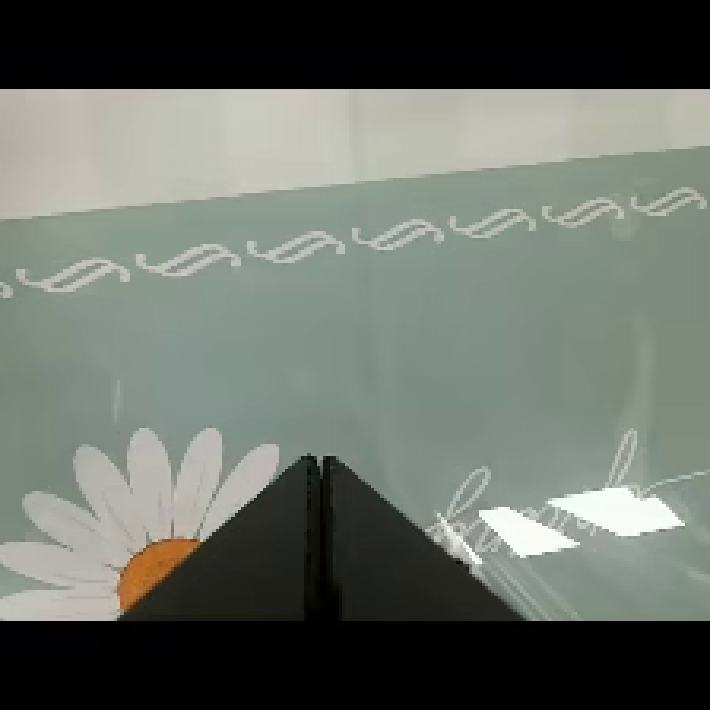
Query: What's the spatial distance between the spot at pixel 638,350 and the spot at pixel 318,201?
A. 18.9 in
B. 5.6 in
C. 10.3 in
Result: B
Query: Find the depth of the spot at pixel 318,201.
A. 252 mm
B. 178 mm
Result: A
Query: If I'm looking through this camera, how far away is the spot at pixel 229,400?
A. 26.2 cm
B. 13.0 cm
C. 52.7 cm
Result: A
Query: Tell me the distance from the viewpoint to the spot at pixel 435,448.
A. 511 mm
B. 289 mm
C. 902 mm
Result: B
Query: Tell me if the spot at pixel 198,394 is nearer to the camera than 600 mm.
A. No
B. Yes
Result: B
